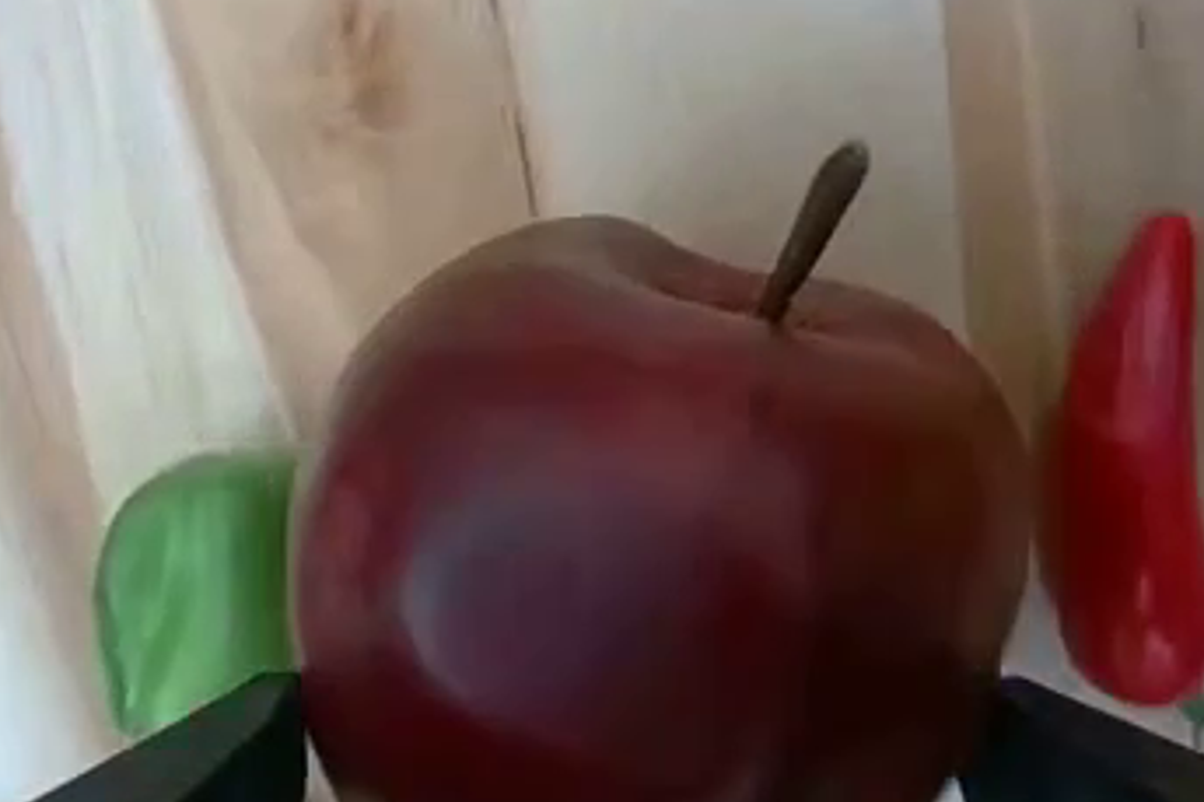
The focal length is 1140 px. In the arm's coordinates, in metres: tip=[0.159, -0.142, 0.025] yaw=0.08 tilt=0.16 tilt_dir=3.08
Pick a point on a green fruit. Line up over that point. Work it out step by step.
Green fruit: pixel (194, 583)
Where the gripper would land: (639, 720)
Offset right in the image ≈ -0.053 m
Offset up in the image ≈ 0.004 m
Image right, in the arm's axes = (cos(yaw), sin(yaw)) = (cos(0.08), sin(0.08)) = (0.997, 0.080)
Image up, in the arm's axes = (-sin(yaw), cos(yaw)) = (-0.080, 0.997)
Move = offset right × image right + offset up × image up = -0.053 × (0.997, 0.080) + 0.004 × (-0.080, 0.997) = (-0.053, 0.000) m
Target = tip + move = (0.159, -0.142) + (-0.053, 0.000) = (0.106, -0.142) m
Length of the move = √((-0.053)² + 0.000²) = 0.053 m
Already lined up (within 0.02 m)? 0.053 ≥ 0.02, so no
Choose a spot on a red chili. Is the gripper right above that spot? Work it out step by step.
Red chili: pixel (1142, 481)
Where the gripper would land: (639, 720)
Offset right in the image ≈ 0.051 m
Offset up in the image ≈ 0.019 m
Image right, in the arm's axes = (cos(yaw), sin(yaw)) = (cos(0.08), sin(0.08)) = (0.997, 0.080)
Image up, in the arm's axes = (-sin(yaw), cos(yaw)) = (-0.080, 0.997)
Move = offset right × image right + offset up × image up = 0.051 × (0.997, 0.080) + 0.019 × (-0.080, 0.997) = (0.049, 0.023) m
Target = tip + move = (0.159, -0.142) + (0.049, 0.023) = (0.208, -0.119) m
Length of the move = √(0.049² + 0.023²) = 0.054 m
Lined up (within 0.02 m)? 0.054 ≥ 0.02, so no
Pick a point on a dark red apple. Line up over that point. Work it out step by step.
Dark red apple: pixel (652, 583)
Where the gripper would land: (639, 720)
Offset right in the image ≈ 0.002 m
Offset up in the image ≈ 0.024 m
Image right, in the arm's axes = (cos(yaw), sin(yaw)) = (cos(0.08), sin(0.08)) = (0.997, 0.080)
Image up, in the arm's axes = (-sin(yaw), cos(yaw)) = (-0.080, 0.997)
Move = offset right × image right + offset up × image up = 0.002 × (0.997, 0.080) + 0.024 × (-0.080, 0.997) = (0.000, 0.024) m
Target = tip + move = (0.159, -0.142) + (0.000, 0.024) = (0.159, -0.118) m
Length of the move = √(0.000² + 0.024²) = 0.024 m
Already lined up (within 0.02 m)? 0.024 ≥ 0.02, so no
